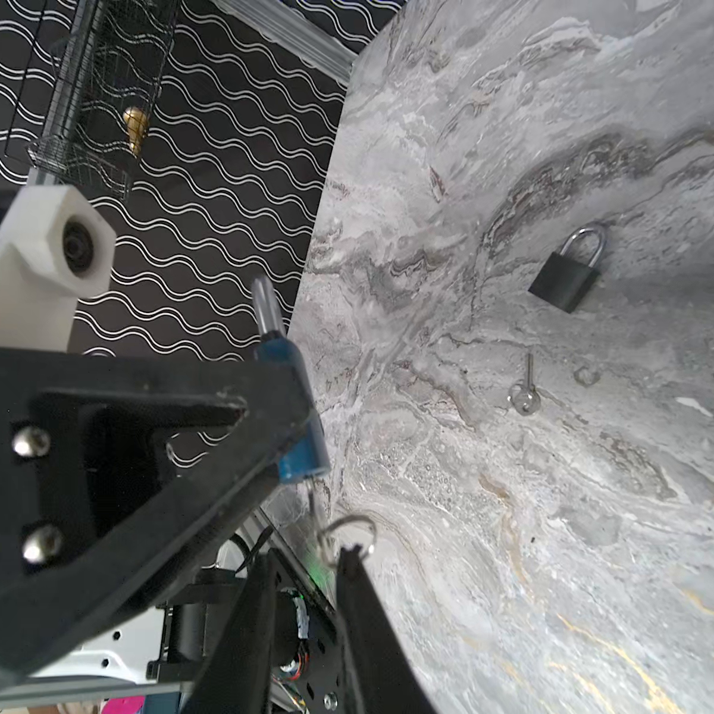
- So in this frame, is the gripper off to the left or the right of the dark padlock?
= left
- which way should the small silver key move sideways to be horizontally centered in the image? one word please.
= left
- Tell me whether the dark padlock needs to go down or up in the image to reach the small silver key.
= down
